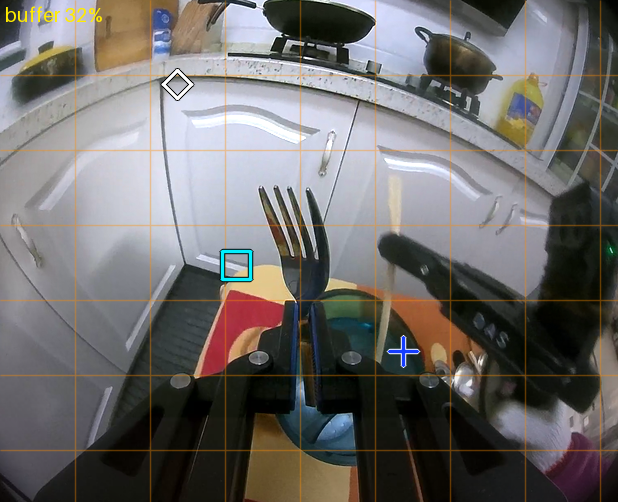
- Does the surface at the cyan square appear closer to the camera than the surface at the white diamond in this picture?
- No
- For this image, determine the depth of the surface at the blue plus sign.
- 17.9 centimetres
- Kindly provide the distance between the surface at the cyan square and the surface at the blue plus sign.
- 72.4 centimetres
